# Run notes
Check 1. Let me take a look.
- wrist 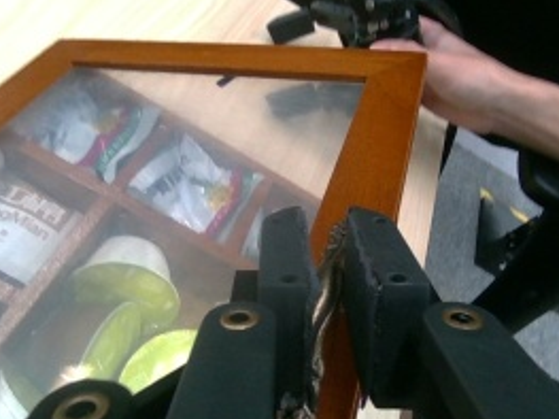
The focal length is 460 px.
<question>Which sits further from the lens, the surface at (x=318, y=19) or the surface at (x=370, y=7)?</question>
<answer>surface at (x=318, y=19)</answer>
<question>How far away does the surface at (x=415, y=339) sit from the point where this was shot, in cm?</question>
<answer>7.9</answer>
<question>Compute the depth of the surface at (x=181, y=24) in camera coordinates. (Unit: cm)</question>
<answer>39.3</answer>
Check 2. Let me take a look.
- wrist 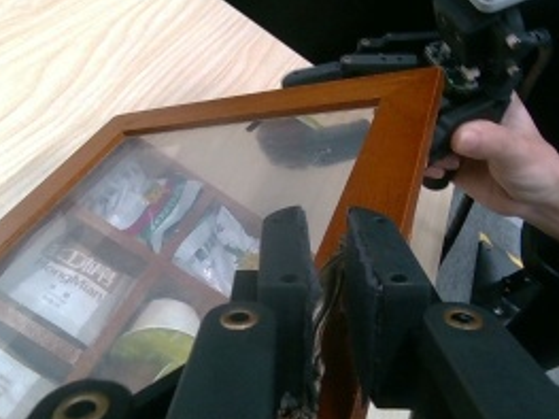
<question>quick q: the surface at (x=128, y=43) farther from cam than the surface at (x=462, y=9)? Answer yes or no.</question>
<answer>Yes.</answer>
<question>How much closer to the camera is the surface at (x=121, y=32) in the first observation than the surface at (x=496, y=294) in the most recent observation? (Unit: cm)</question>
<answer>113.7</answer>
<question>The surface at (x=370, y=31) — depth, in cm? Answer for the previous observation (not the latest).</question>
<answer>35.0</answer>
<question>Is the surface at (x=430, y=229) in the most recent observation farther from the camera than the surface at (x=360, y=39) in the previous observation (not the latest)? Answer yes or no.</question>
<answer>Yes.</answer>
